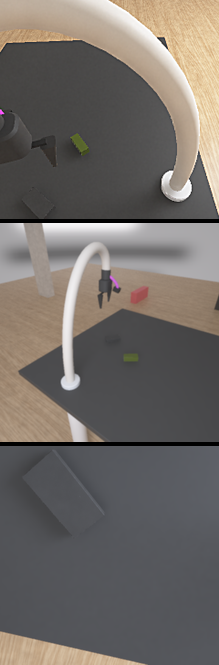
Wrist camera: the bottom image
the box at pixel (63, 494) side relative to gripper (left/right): Left
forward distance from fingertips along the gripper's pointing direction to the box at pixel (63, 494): 25 centimetres
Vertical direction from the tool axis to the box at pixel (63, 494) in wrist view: Up
